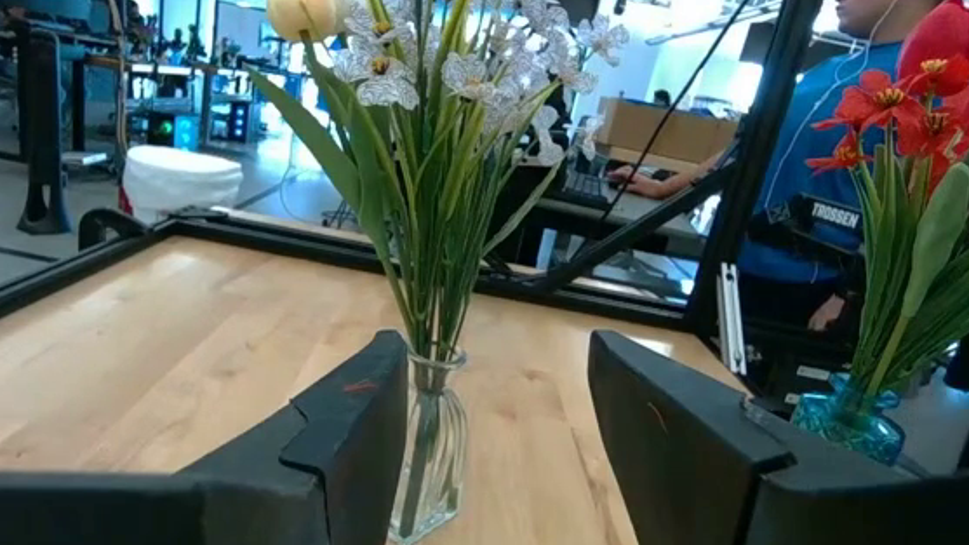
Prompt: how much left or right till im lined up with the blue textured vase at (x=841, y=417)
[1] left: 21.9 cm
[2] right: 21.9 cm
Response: 2

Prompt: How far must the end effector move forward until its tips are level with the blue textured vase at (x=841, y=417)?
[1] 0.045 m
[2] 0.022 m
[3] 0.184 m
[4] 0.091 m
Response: 3

